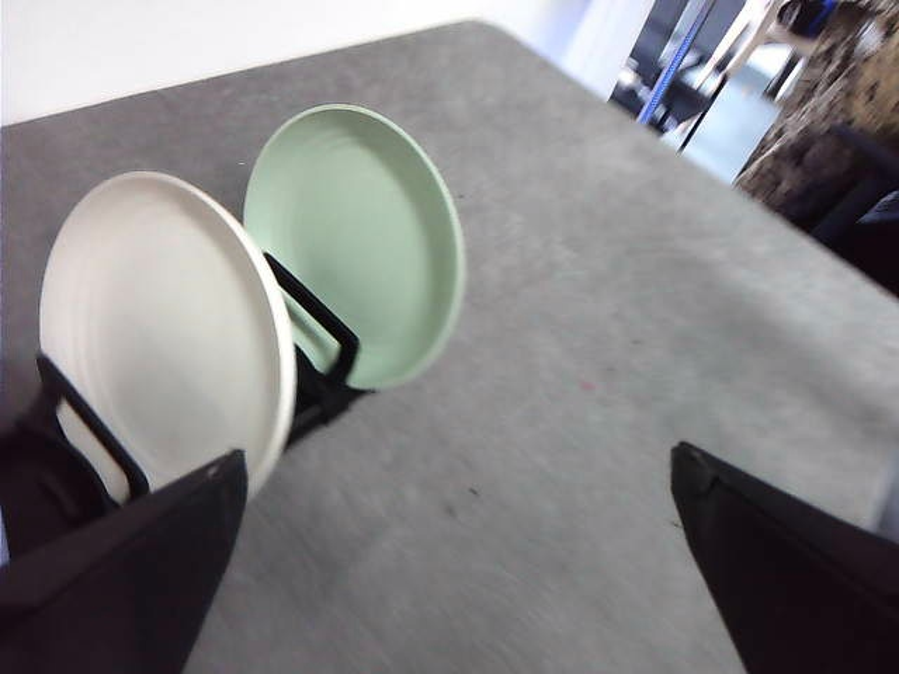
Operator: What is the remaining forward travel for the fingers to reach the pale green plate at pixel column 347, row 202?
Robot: About 36.7 centimeters, forward only.
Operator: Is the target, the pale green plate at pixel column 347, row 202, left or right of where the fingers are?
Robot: My answer: left.
